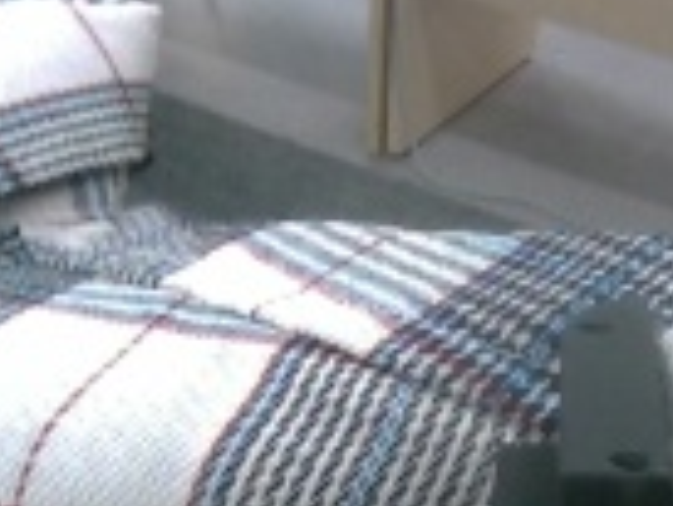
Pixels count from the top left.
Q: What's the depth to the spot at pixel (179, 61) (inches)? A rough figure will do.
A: approximately 88 in
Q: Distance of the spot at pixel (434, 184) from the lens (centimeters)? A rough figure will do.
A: approximately 189 cm
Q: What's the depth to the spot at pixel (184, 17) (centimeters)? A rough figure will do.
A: approximately 242 cm
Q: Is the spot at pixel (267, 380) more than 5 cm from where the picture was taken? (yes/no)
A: yes
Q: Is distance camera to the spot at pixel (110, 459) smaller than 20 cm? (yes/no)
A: yes
